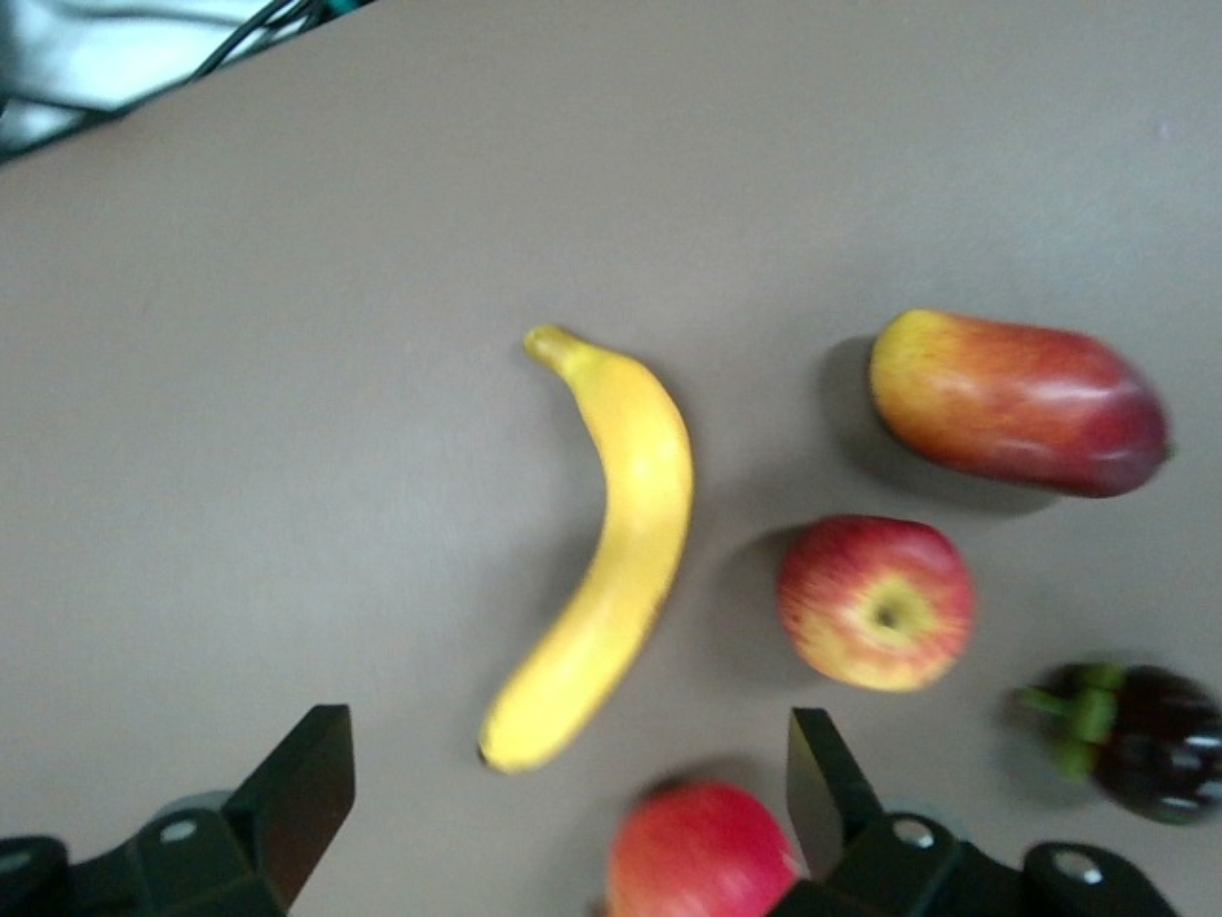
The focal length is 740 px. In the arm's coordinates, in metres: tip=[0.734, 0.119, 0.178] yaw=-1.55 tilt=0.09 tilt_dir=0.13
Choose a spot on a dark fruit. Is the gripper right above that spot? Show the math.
Dark fruit: pixel (1138, 726)
Where the gripper would land: (595, 620)
Offset right in the picture ≈ 0.218 m
Offset up in the picture ≈ -0.046 m
Picture right, in the arm's axes = (cos(yaw), sin(yaw)) = (cos(-1.55), sin(-1.55)) = (0.021, -1.000)
Picture up, in the arm's axes = (-sin(yaw), cos(yaw)) = (1.000, 0.021)
Move = offset right × picture right + offset up × picture up = 0.218 × (0.021, -1.000) + (-0.046) × (1.000, 0.021) = (-0.041, -0.219) m
Target = tip + move = (0.734, 0.119) + (-0.041, -0.219) = (0.693, -0.100) m
Length of the move = √((-0.041)² + (-0.219)²) = 0.223 m
Lined up (within 0.02 m)? 0.223 ≥ 0.02, so no
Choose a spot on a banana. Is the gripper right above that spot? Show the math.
Banana: pixel (575, 667)
Where the gripper would land: (595, 620)
Offset right in the picture ≈ -0.008 m
Offset up in the picture ≈ -0.020 m
Picture right, in the arm's axes = (cos(yaw), sin(yaw)) = (cos(-1.55), sin(-1.55)) = (0.021, -1.000)
Picture up, in the arm's axes = (-sin(yaw), cos(yaw)) = (1.000, 0.021)
Move = offset right × picture right + offset up × picture up = -0.008 × (0.021, -1.000) + (-0.020) × (1.000, 0.021) = (-0.020, 0.008) m
Target = tip + move = (0.734, 0.119) + (-0.020, 0.008) = (0.714, 0.127) m
Length of the move = √((-0.020)² + 0.008²) = 0.022 m
Lined up (within 0.02 m)? 0.022 ≥ 0.02, so no
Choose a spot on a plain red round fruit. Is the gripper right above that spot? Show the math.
Plain red round fruit: pixel (697, 851)
Where the gripper would land: (595, 620)
Offset right in the picture ≈ 0.039 m
Offset up in the picture ≈ -0.086 m
Picture right, in the arm's axes = (cos(yaw), sin(yaw)) = (cos(-1.55), sin(-1.55)) = (0.021, -1.000)
Picture up, in the arm's axes = (-sin(yaw), cos(yaw)) = (1.000, 0.021)
Move = offset right × picture right + offset up × picture up = 0.039 × (0.021, -1.000) + (-0.086) × (1.000, 0.021) = (-0.085, -0.041) m
Target = tip + move = (0.734, 0.119) + (-0.085, -0.041) = (0.649, 0.078) m
Length of the move = √((-0.085)² + (-0.041)²) = 0.094 m
Lined up (within 0.02 m)? 0.094 ≥ 0.02, so no
